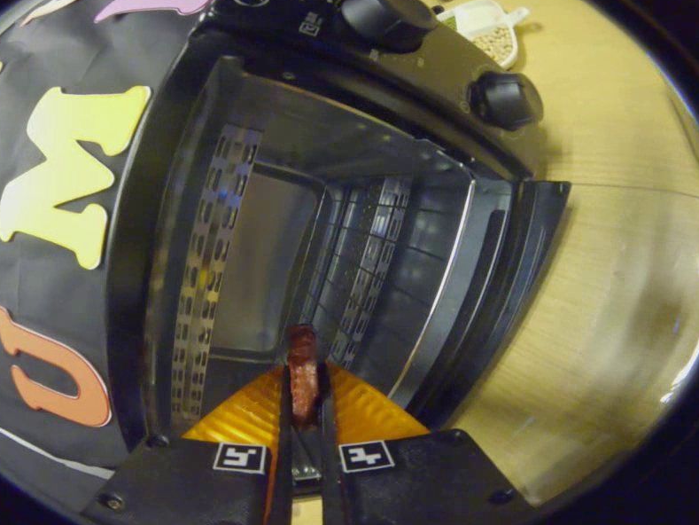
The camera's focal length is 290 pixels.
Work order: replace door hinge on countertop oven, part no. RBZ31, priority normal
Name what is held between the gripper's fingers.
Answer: A reddish-brown, elongated piece
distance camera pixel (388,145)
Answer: 14.3 centimetres
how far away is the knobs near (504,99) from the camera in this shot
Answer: 9.3 centimetres
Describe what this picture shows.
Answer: A gripper holds a reddish-brown piece in front of an open black toaster oven on a light wooden surface, with colourful letters on a black background to the left.
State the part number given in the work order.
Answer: RBZ31
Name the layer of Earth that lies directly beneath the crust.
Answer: The mantle
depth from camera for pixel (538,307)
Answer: 13.9 centimetres
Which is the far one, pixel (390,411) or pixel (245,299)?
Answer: pixel (245,299)
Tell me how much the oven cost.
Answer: Can't tell from the photo
